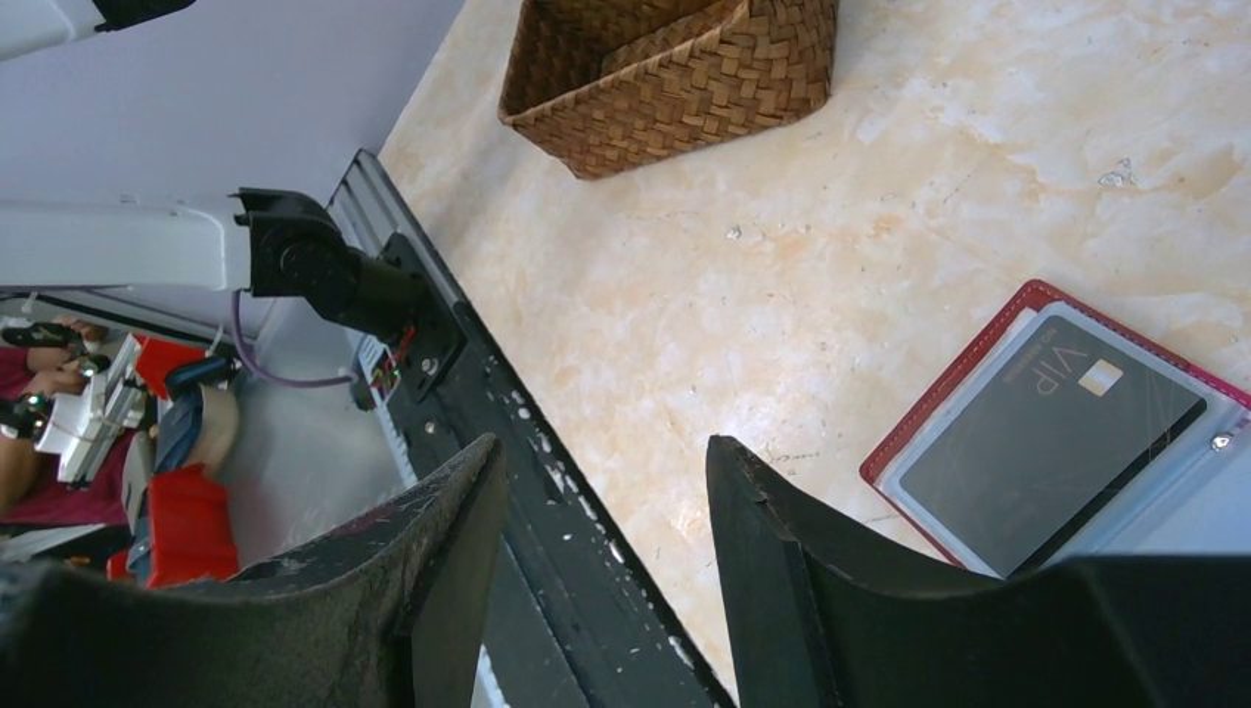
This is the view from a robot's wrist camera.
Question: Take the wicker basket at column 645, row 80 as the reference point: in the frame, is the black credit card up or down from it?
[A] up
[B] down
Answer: B

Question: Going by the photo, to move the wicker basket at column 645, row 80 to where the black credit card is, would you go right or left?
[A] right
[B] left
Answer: A

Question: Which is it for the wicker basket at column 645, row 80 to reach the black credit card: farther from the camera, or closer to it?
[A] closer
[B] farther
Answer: A

